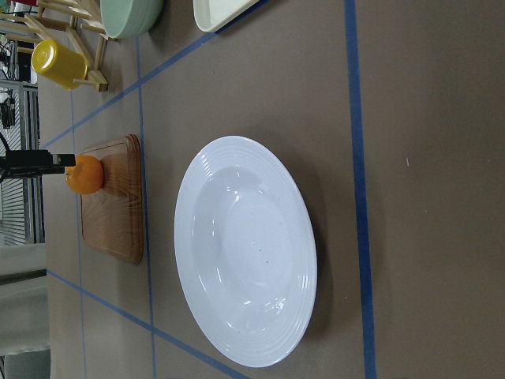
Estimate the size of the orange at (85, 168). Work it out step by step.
Physical span ≈ 7.1 cm
Edge pixels: (85, 155), (85, 193)
Span in pixels = 193 − 155 = 38 px
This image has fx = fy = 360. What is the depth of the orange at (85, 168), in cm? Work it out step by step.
Distance = focal length × physical span ÷ span in pixels = 360 × 7.1 ÷ 38 = 67.3 cm
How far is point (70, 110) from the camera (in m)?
0.909
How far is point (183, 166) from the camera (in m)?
0.497
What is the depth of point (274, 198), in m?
0.350
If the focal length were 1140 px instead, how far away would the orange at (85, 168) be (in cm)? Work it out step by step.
Distance = focal length × physical span ÷ span in pixels = 1140 × 7.1 ÷ 38 = 213.0 cm
